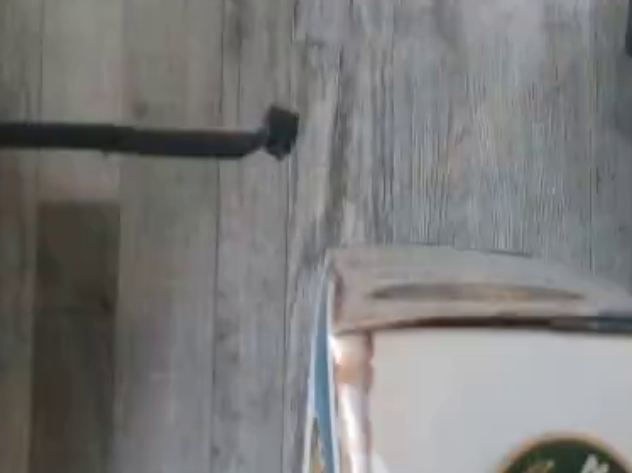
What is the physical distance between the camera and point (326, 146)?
680mm

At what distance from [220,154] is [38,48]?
0.144 metres

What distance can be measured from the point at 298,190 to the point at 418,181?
0.264 feet

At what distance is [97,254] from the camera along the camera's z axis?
0.687 meters

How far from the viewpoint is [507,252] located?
2.204ft

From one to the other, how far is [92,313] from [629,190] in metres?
0.366

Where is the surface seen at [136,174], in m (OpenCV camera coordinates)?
(-0.121, -0.042, 0.688)

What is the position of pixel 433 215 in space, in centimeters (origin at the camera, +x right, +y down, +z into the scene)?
(7.8, -1.4, 67.4)

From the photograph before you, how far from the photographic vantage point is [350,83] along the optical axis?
2.235 feet

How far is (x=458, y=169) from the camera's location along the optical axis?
67.4 centimetres

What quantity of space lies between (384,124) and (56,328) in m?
0.258

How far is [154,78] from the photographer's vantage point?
690mm

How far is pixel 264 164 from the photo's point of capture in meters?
0.682

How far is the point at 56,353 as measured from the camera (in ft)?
2.250

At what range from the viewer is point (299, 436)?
0.673 meters

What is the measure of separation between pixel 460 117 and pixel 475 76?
1.15 inches

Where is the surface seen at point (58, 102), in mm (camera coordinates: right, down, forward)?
(-174, -91, 694)

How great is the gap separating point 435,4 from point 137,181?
23.3 centimetres
